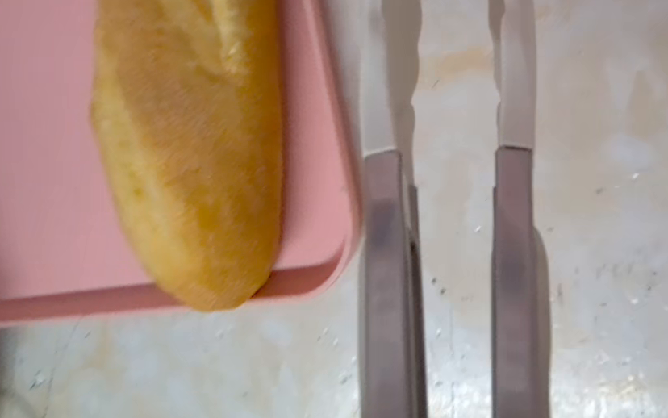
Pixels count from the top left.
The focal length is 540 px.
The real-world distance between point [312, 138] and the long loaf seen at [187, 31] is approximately 6.2 cm.
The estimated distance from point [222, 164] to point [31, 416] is 24.9 cm.
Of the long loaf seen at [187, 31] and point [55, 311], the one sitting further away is point [55, 311].
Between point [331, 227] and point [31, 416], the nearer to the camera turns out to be point [331, 227].
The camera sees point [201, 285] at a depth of 22.7 cm.
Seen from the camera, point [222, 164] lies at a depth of 20.6 cm.
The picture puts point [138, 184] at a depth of 22.0 cm.
